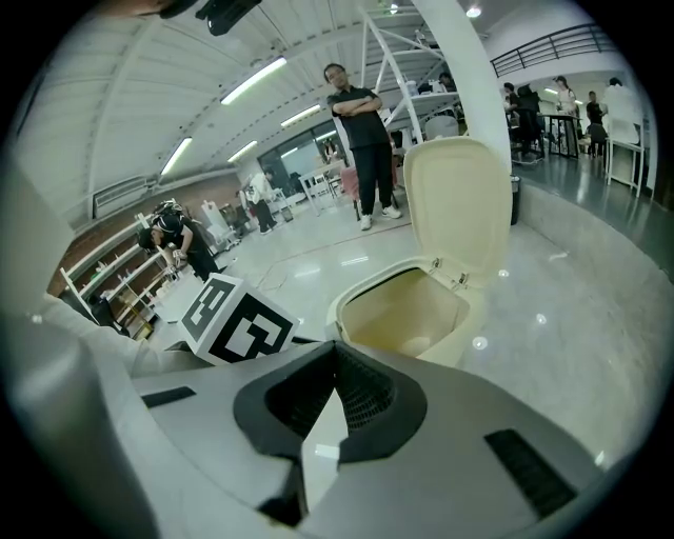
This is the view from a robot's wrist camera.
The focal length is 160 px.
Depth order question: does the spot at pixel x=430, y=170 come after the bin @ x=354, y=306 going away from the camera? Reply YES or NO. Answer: NO
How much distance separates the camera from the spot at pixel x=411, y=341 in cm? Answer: Estimated at 50.9 cm.
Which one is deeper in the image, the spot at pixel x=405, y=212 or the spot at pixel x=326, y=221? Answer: The spot at pixel x=326, y=221 is the more distant one.
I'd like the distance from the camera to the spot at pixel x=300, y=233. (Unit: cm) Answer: 227.4 cm or so.
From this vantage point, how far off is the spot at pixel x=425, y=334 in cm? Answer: About 48.1 cm from the camera.
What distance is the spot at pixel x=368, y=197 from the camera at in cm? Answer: 140.7 cm or so.
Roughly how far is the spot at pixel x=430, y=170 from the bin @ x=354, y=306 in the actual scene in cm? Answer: About 31.0 cm apart.
